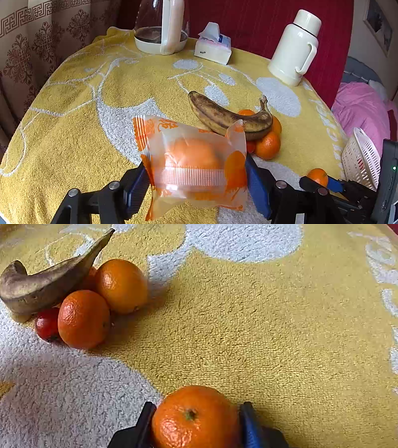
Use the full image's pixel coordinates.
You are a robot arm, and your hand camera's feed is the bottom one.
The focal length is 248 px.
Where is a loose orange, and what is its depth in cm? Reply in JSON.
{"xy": [195, 426], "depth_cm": 9.4}
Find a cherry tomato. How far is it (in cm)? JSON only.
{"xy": [48, 325], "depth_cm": 15.3}
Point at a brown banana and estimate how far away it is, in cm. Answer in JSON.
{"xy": [46, 285], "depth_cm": 13.6}
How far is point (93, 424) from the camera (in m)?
0.128
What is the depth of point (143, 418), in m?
0.105
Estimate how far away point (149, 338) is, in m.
0.164
